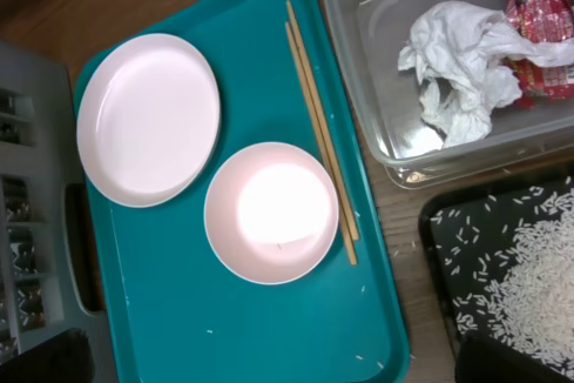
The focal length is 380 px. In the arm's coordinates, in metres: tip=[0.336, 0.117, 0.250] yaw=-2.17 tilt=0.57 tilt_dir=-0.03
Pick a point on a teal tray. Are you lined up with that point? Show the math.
Teal tray: pixel (303, 350)
Where the gripper would land: (368, 262)
Gap right in the image: about -0.058 m
Gap up in the image: about -0.083 m
Image right, in the arm's axes = (cos(yaw), sin(yaw)) = (cos(-2.17), sin(-2.17)) = (-0.564, -0.826)
Image up, in the arm's axes = (-sin(yaw), cos(yaw)) = (0.826, -0.564)
Move = gap right * image right + gap up * image up = -0.058 * (-0.564, -0.826) + (-0.083) * (0.826, -0.564) = (-0.036, 0.095) m
New position = tip + move = (0.336, 0.117) + (-0.036, 0.095) = (0.300, 0.212) m
Length of the move = sqrt((-0.036)^2 + 0.095^2) = 0.102 m
Lined up (within 0.02 m)? 0.102 >= 0.02, so no
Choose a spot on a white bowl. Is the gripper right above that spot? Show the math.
White bowl: pixel (271, 200)
Where the gripper would land: (368, 262)
Gap right in the image: about -0.089 m
Gap up in the image: about 0.056 m
Image right, in the arm's axes = (cos(yaw), sin(yaw)) = (cos(-2.17), sin(-2.17)) = (-0.564, -0.826)
Image up, in the arm's axes = (-sin(yaw), cos(yaw)) = (0.826, -0.564)
Move = gap right * image right + gap up * image up = -0.089 * (-0.564, -0.826) + 0.056 * (0.826, -0.564) = (0.096, 0.042) m
New position = tip + move = (0.336, 0.117) + (0.096, 0.042) = (0.432, 0.159) m
Length of the move = sqrt(0.096^2 + 0.042^2) = 0.105 m
Lined up (within 0.02 m)? 0.105 >= 0.02, so no
